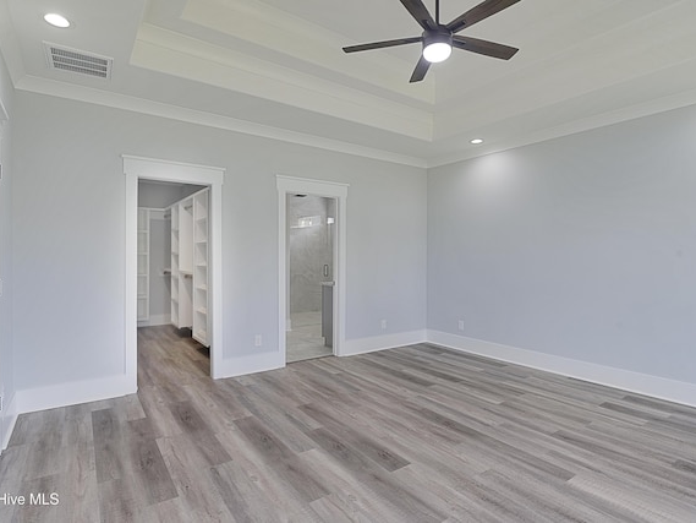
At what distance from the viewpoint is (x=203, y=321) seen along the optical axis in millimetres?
5599

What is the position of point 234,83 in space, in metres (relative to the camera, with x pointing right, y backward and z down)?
(-1.06, -3.60, -1.65)

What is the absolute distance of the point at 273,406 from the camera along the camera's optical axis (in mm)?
3561

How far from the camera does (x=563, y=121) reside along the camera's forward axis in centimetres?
445

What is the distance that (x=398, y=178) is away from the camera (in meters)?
5.90

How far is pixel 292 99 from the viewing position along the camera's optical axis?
3.96 m

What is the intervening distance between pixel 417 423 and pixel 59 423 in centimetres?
292

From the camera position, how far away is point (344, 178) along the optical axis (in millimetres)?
5313

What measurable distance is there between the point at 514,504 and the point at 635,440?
4.85 feet

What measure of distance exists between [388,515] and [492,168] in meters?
4.54

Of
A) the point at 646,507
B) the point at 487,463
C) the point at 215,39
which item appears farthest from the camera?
the point at 215,39

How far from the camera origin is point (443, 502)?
2.19 metres

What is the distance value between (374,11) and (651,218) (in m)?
3.33

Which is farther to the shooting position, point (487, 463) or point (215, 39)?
point (215, 39)

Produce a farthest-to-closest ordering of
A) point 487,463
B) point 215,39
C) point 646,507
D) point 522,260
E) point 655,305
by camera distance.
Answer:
point 522,260 → point 655,305 → point 215,39 → point 487,463 → point 646,507

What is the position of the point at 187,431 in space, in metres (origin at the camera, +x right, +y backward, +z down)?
(-1.25, -3.01, 1.33)

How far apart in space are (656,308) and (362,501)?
3549 mm

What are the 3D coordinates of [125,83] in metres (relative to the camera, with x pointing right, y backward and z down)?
(-2.00, -3.44, -1.59)

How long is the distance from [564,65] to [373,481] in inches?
159

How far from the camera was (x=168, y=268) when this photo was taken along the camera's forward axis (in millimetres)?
7704

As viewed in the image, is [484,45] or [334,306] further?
[334,306]

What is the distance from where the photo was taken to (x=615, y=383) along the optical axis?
13.7 feet

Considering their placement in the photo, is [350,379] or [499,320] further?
[499,320]
